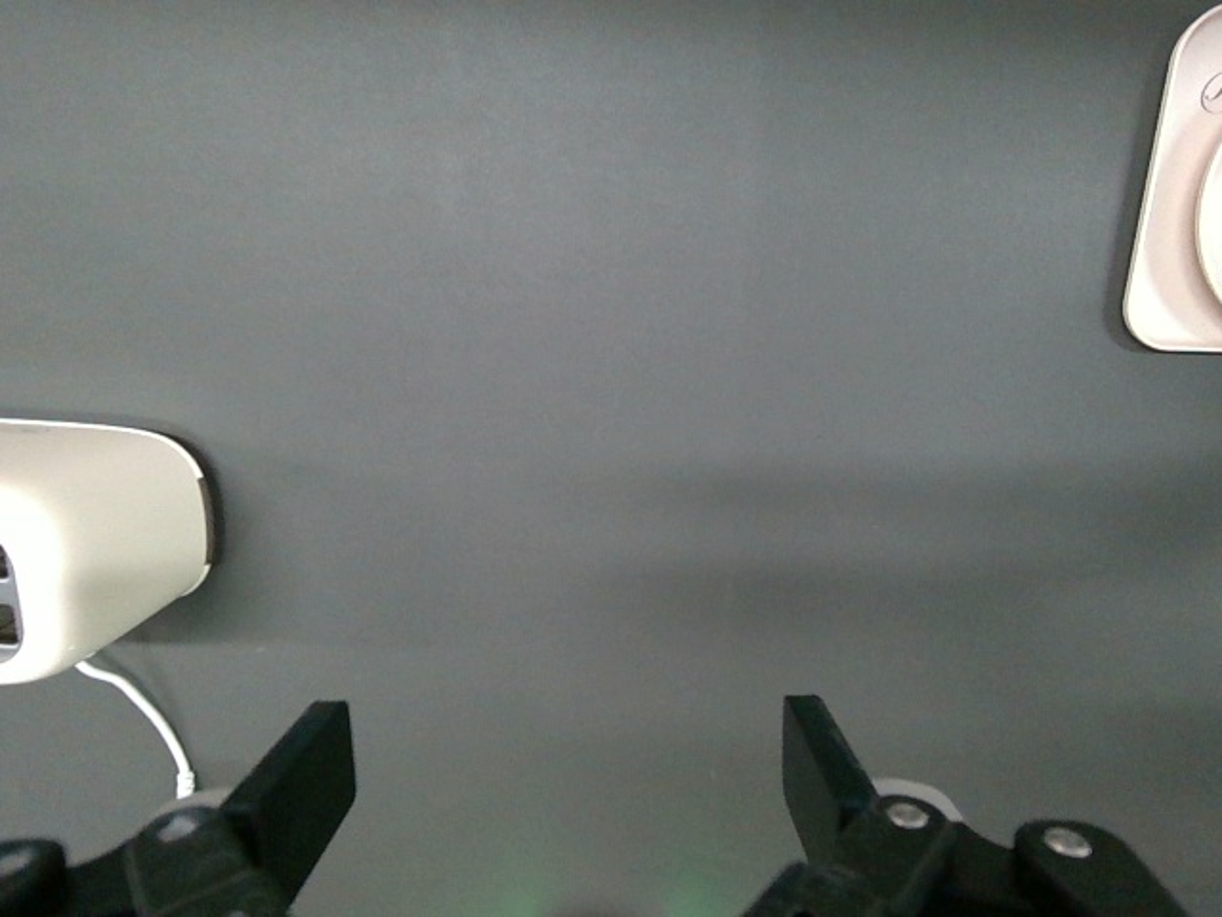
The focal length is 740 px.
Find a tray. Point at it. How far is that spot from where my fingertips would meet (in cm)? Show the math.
Where the fingertips would meet: pixel (570, 746), depth ≈ 16.4 cm
Tray: pixel (1167, 287), depth ≈ 51.8 cm
Ahead = object depth - fingertip depth = 51.8 - 16.4 = 35.4 cm
Right of the fingertips ≈ 39.9 cm
Down from the fingertips ≈ -18.9 cm
Total distance = √(ahead² + right² + down²) = √(35.4² + 39.9² + (-18.9)²) = 56.6 cm
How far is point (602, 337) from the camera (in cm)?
54.1
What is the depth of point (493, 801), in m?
0.636
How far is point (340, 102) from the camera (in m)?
0.508
